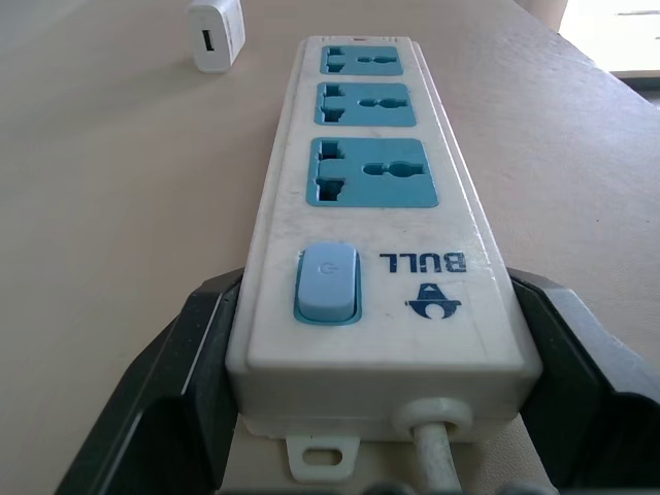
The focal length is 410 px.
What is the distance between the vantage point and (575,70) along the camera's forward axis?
243 millimetres

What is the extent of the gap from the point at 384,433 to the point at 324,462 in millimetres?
15

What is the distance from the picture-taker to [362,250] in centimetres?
9.0

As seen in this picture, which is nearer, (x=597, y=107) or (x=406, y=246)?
(x=406, y=246)

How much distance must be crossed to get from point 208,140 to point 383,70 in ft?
0.281

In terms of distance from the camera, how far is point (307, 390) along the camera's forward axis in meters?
0.075

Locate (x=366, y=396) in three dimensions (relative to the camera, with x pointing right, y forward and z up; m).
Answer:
(0.007, 0.076, -0.028)

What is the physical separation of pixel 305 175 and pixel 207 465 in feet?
0.240

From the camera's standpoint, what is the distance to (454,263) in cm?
8.6

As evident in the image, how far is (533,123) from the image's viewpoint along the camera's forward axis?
198 mm

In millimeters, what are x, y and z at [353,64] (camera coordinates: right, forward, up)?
(9, 167, 76)

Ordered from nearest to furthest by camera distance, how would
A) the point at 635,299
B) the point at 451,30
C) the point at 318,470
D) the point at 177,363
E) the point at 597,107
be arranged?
the point at 177,363
the point at 318,470
the point at 635,299
the point at 597,107
the point at 451,30

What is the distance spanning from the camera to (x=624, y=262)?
0.431 feet

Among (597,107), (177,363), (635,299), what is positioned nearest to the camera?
(177,363)

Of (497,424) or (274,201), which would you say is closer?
(497,424)

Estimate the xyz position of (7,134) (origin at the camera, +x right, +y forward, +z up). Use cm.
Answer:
(-15.5, 19.3, 5.5)

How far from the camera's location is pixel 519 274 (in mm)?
90

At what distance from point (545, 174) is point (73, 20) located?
0.360m

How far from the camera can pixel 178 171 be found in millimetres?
173

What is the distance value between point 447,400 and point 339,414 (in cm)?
2.2

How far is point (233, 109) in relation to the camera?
0.212m

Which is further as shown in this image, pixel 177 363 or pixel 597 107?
pixel 597 107
